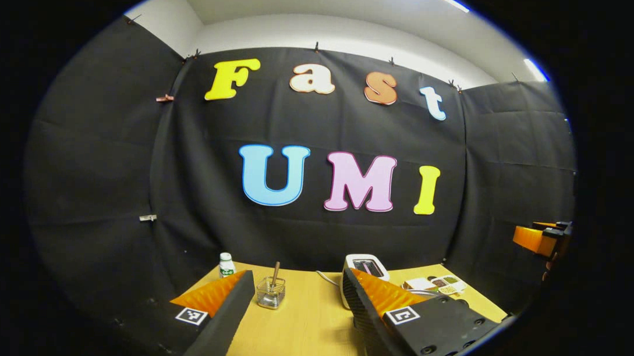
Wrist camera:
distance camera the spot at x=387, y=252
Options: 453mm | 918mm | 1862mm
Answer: 918mm
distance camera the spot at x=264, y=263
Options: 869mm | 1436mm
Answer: 869mm
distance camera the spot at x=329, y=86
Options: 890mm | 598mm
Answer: 890mm
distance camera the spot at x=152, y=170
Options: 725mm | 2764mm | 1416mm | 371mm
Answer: 725mm
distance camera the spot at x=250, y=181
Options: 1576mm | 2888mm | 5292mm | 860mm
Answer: 860mm
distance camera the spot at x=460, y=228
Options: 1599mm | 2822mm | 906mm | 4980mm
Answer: 906mm
